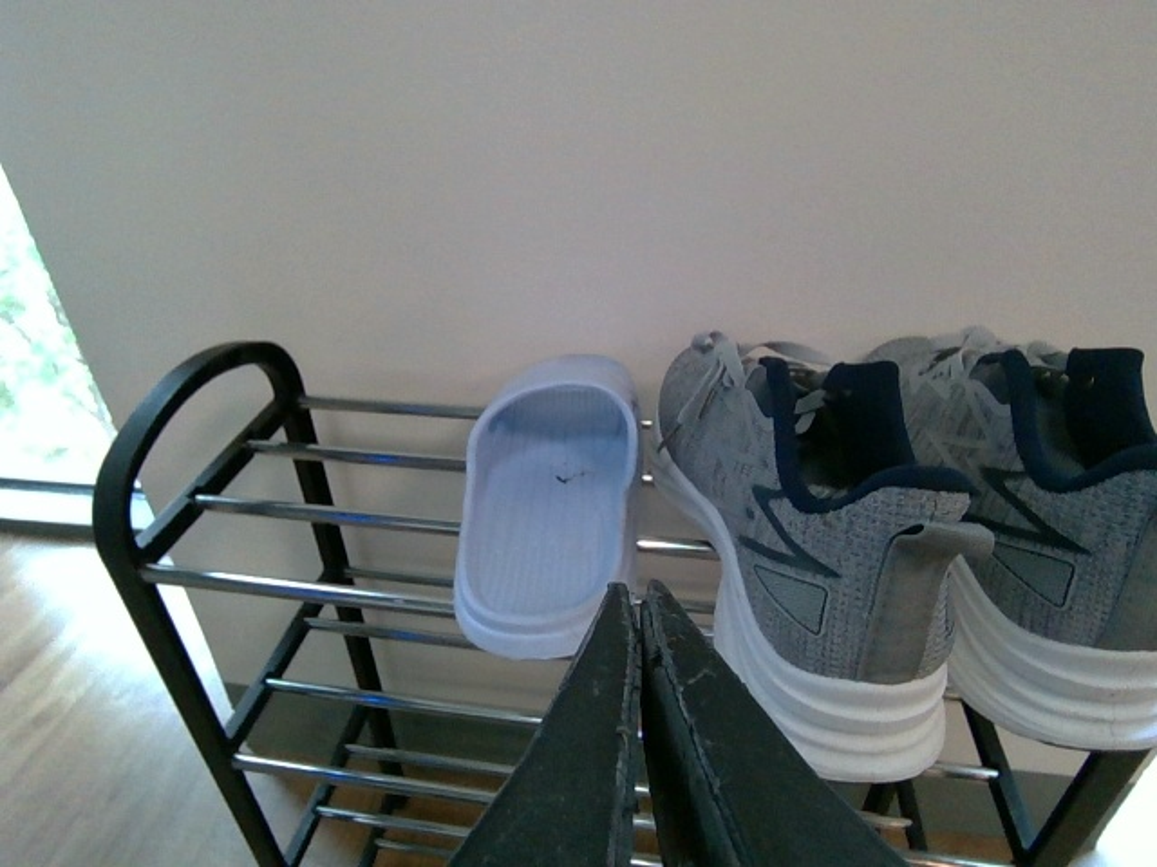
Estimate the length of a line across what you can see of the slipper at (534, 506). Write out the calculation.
Physical span ≈ 8.9 cm
Edge pixels: (463, 503), (635, 511)
Span in the image = √((635 - 463)² + (511 - 503)²) = 172 px
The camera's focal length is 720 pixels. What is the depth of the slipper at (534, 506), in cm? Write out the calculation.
Depth = focal length × physical span / span in the image = 720 × 8.9 / 172 = 37.3 cm
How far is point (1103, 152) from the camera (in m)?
0.406
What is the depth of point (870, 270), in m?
0.453
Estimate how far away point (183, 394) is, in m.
0.407
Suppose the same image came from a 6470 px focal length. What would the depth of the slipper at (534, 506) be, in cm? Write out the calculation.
Depth = focal length × physical span / span in the image = 6470 × 8.9 / 172 = 334.8 cm
